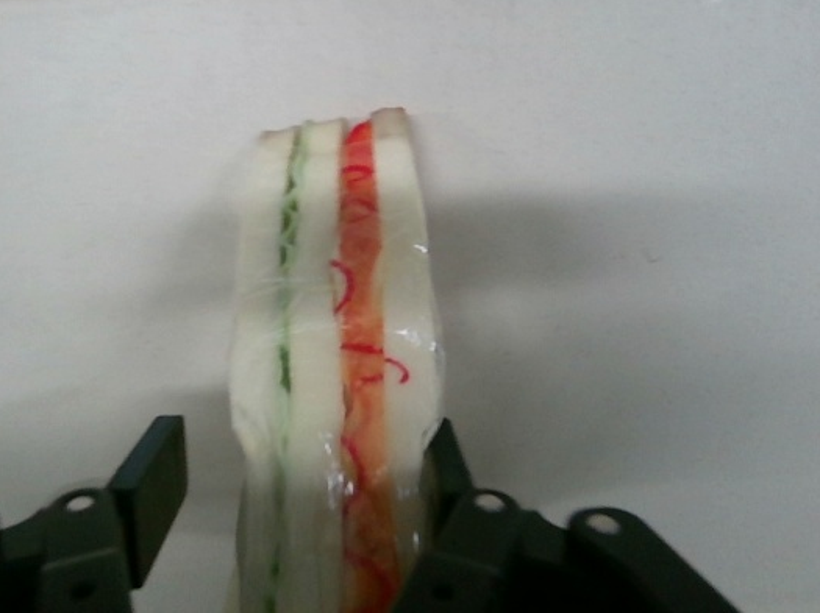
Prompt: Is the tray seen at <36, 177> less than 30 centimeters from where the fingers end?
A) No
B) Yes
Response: B) Yes

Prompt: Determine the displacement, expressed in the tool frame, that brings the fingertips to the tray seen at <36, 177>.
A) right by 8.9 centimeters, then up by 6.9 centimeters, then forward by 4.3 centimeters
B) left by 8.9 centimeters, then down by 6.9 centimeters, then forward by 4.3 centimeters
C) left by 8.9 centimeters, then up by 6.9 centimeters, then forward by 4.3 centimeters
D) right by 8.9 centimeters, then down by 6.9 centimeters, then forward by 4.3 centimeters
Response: C) left by 8.9 centimeters, then up by 6.9 centimeters, then forward by 4.3 centimeters

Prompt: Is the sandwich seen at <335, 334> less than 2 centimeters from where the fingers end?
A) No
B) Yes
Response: A) No

